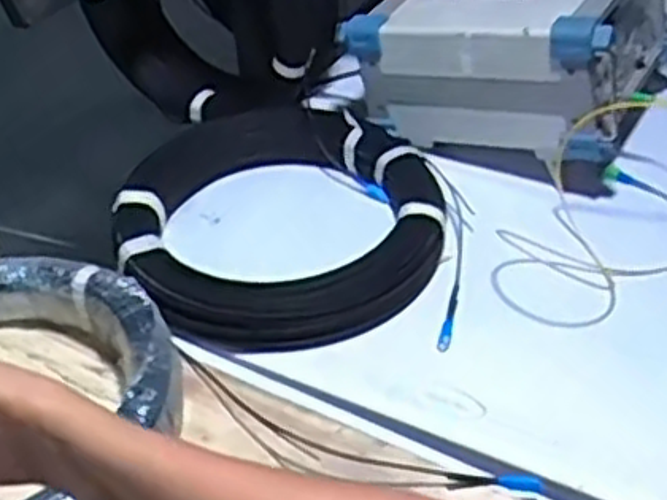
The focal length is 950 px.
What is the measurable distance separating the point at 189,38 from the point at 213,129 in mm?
279

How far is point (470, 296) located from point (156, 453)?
538mm

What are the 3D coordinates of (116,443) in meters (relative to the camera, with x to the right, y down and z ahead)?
(-0.094, 0.084, 0.414)

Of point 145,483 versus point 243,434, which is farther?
point 243,434

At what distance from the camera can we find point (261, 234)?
1.019m

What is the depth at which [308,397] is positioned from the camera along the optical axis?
80.5 centimetres

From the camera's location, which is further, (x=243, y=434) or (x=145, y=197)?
(x=145, y=197)

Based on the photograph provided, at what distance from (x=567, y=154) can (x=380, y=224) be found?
208mm

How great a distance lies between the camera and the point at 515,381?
83.0 cm

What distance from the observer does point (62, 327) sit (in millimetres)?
851

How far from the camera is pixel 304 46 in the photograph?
3.512 feet

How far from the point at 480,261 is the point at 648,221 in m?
0.195

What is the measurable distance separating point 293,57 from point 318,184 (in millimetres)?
152

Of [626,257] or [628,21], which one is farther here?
[628,21]

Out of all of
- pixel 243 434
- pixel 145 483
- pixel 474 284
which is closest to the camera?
pixel 145 483

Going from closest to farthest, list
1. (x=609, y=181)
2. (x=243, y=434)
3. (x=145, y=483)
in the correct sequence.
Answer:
(x=145, y=483) < (x=243, y=434) < (x=609, y=181)

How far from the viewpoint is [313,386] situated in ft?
2.701

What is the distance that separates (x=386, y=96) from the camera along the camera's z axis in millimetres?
1071

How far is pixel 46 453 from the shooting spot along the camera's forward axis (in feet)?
1.413

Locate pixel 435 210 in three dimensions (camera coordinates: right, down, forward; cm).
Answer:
(10.1, -3.9, 93.5)

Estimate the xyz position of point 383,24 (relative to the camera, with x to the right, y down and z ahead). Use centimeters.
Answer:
(5.4, -24.4, 103.1)

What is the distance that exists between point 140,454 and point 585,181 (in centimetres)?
72.3

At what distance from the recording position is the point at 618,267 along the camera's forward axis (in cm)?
92.4
